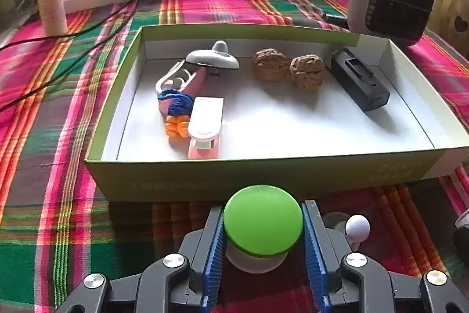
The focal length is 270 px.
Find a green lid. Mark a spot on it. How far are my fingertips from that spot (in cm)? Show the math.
Where the fingertips would meet: pixel (262, 210), depth ~ 13.1 cm
Green lid: pixel (262, 218), depth ~ 10.4 cm
Forward = object depth - fingertip depth = 10.4 - 13.1 = -2.7 cm
Right of the fingertips ~ 0.0 cm
Down from the fingertips ~ -0.4 cm
Distance = sqrt(forward**2 + right**2 + down**2) = sqrt((-2.7)**2 + 0.0**2 + (-0.4)**2) = 2.7 cm
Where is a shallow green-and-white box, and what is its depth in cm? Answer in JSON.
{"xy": [306, 143], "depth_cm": 17.9}
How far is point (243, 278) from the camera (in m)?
0.117
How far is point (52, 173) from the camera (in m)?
0.136
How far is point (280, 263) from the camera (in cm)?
11.9
